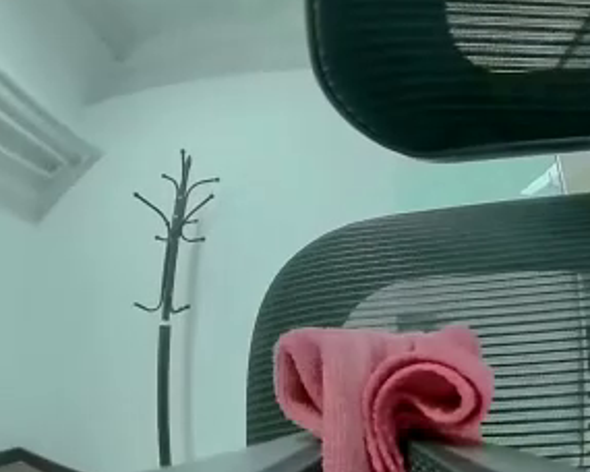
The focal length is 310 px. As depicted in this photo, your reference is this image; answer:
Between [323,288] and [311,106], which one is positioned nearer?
[323,288]

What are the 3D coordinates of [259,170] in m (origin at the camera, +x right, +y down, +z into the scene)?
(-0.183, -0.331, 1.640)

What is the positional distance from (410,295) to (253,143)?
167.8 centimetres

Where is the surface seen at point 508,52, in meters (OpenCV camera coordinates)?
(0.072, -0.070, 0.089)

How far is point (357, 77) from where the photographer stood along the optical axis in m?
0.103

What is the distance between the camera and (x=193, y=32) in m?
2.395

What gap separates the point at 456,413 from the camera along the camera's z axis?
0.252ft

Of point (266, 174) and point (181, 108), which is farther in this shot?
point (181, 108)

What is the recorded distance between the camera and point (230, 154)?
1.727 m

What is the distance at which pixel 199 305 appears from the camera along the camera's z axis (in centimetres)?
146.8

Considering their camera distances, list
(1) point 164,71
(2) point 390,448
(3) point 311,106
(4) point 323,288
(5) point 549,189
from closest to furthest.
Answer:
(2) point 390,448
(4) point 323,288
(5) point 549,189
(3) point 311,106
(1) point 164,71

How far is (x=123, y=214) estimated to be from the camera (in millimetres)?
1774

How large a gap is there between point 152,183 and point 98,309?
0.732m

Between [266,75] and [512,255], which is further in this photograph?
[266,75]

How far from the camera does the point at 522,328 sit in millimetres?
114

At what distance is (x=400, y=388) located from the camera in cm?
8.3

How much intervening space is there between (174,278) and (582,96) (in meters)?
1.490

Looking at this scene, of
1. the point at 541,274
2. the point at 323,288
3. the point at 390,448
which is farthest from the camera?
the point at 323,288

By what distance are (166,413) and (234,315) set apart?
0.506 m

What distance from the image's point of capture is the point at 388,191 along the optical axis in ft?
4.694

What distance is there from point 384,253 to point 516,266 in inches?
2.79

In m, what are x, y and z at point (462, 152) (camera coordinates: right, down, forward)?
(0.060, -0.033, 0.104)

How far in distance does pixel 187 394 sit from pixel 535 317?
60.63 inches
